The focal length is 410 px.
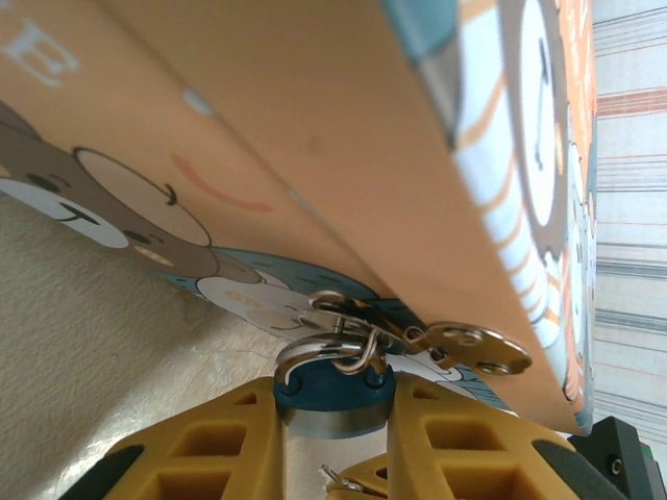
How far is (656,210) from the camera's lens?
534 millimetres

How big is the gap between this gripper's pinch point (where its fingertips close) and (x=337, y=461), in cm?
8.7

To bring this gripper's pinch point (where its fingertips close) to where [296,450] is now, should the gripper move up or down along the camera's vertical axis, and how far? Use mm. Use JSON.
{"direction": "down", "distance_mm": 37}

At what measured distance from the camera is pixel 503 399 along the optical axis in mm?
80

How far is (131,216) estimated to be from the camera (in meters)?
0.060

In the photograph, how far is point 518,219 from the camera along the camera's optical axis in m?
0.040

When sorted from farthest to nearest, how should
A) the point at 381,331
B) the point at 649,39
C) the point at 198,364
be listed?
1. the point at 649,39
2. the point at 198,364
3. the point at 381,331

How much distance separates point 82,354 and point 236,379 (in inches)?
1.76

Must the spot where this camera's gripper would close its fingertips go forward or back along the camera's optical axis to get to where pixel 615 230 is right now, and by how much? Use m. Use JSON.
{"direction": "forward", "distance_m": 0.467}

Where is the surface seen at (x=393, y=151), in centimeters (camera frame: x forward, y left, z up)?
(3.4, -0.5, 0.8)

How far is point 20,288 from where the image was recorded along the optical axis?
76mm

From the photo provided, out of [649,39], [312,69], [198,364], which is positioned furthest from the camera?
[649,39]

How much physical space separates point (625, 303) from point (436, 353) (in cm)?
62.4

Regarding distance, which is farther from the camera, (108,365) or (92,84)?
(108,365)

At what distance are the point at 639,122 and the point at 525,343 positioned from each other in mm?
654

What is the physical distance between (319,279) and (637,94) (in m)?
0.676

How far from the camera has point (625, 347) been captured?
21.82 inches

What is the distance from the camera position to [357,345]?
0.240 ft

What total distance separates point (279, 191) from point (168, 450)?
4.8 cm

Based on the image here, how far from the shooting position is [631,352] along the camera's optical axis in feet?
1.808

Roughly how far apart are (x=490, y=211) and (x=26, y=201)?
0.071 metres

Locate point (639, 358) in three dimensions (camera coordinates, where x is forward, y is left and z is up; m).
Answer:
(0.546, -0.421, -0.151)

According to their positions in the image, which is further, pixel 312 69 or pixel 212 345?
pixel 212 345

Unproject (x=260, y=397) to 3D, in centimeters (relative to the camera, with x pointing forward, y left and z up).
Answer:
(8.1, 1.4, -3.0)

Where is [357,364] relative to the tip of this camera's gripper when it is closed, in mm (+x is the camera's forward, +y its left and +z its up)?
(-19, -5, 13)

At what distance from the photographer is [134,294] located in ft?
0.307
